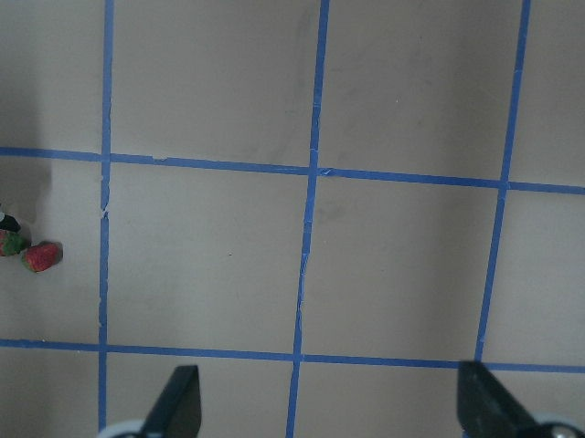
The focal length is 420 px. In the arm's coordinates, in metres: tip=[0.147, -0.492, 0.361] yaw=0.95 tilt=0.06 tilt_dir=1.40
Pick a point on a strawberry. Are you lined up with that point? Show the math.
Strawberry: pixel (39, 257)
Where the gripper would land: (291, 244)
Gap right in the picture ≈ -0.289 m
Gap up in the picture ≈ -0.003 m
Picture right, in the arm's axes = (cos(yaw), sin(yaw)) = (cos(0.95), sin(0.95)) = (0.582, 0.813)
Picture up, in the arm's axes = (-sin(yaw), cos(yaw)) = (-0.813, 0.582)
Move = gap right × picture right + gap up × picture up = -0.289 × (0.582, 0.813) + (-0.003) × (-0.813, 0.582) = (-0.166, -0.237) m
Target = tip + move = (0.147, -0.492) + (-0.166, -0.237) = (-0.019, -0.729) m
Distance to move = √((-0.166)² + (-0.237)²) = 0.289 m
Lined up (within 0.02 m)? 0.289 ≥ 0.02, so no
